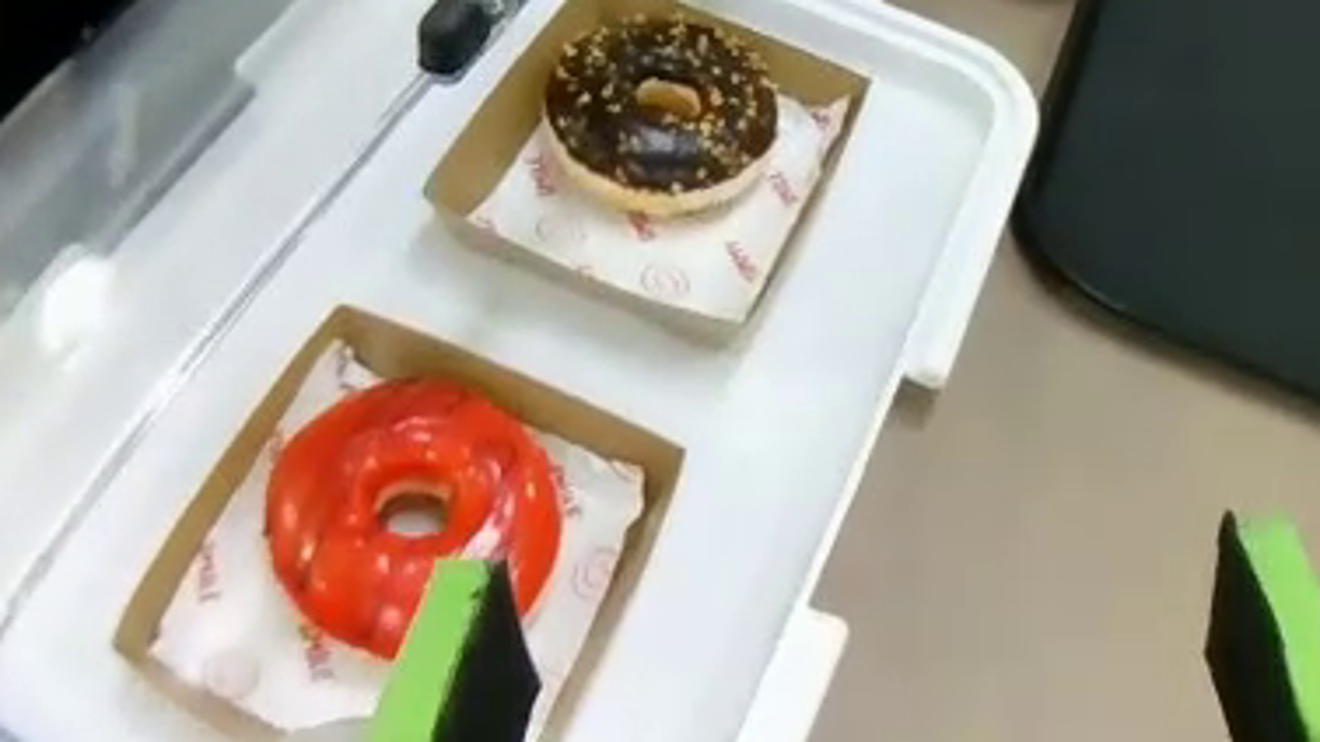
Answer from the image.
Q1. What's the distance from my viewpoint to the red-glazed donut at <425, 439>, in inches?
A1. Close to 15.0 in.

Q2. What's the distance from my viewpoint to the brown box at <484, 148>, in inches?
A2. Close to 18.7 in.

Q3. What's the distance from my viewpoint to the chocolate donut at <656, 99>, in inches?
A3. Close to 19.7 in.

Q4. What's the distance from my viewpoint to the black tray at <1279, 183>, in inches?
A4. Close to 22.6 in.

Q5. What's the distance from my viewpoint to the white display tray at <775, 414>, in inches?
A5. Close to 17.7 in.

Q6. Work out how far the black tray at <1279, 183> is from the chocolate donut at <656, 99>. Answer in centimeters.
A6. roughly 29.8 cm

